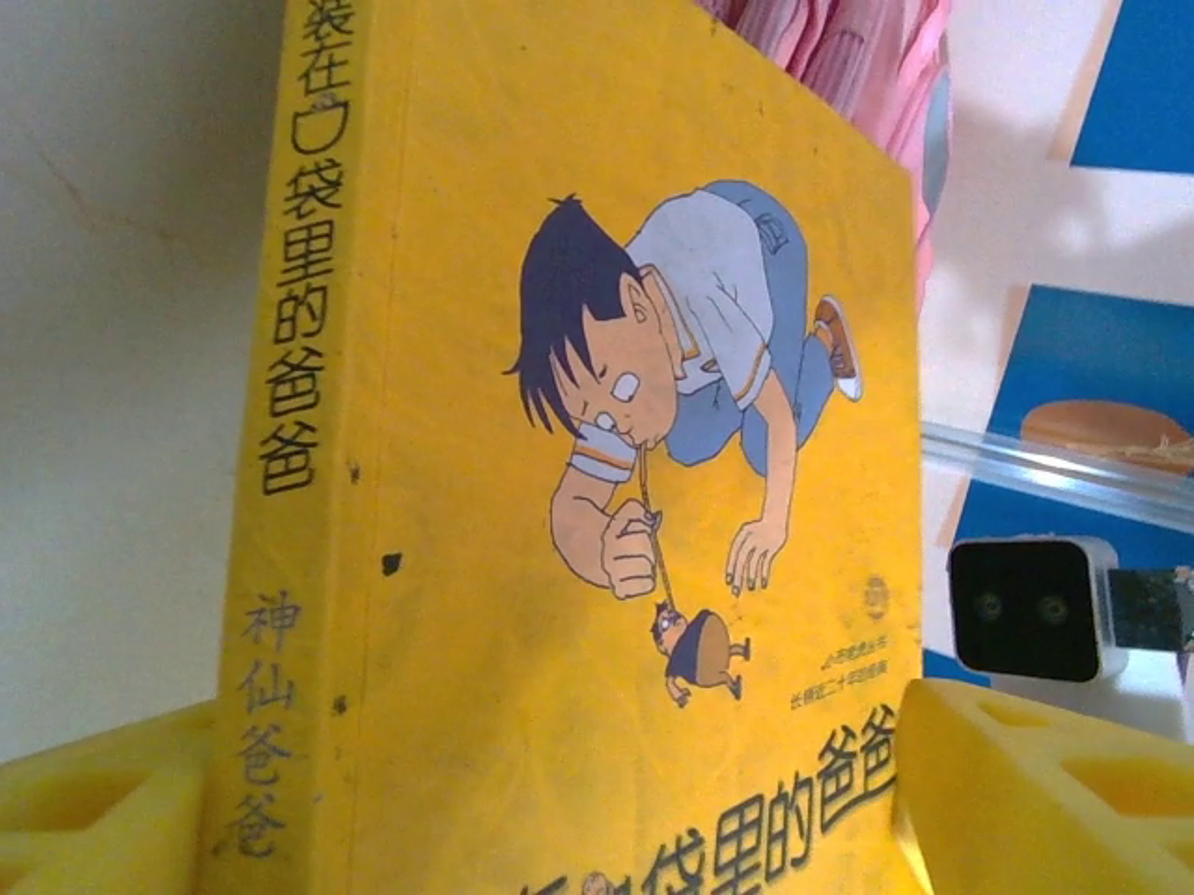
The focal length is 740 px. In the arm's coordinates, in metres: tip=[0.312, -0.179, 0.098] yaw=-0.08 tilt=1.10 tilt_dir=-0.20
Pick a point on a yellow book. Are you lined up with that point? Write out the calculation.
Yellow book: pixel (573, 623)
Where the gripper would land if lowered straight down: (593, 712)
Offset right in the picture ≈ 0.003 m
Offset up in the picture ≈ 0.010 m
Picture right, in the arm's axes = (cos(yaw), sin(yaw)) = (cos(-0.08), sin(-0.08)) = (0.997, -0.080)
Picture up, in the arm's axes = (-sin(yaw), cos(yaw)) = (0.080, 0.997)
Move = offset right · picture right + offset up · picture up = 0.003 · (0.997, -0.080) + 0.010 · (0.080, 0.997) = (0.004, 0.010) m
New position = tip + move = (0.312, -0.179) + (0.004, 0.010) = (0.316, -0.169) m
Distance to move = √(0.004² + 0.010²) = 0.011 m
Lined up (within 0.02 m)? 0.011 < 0.02, so yes
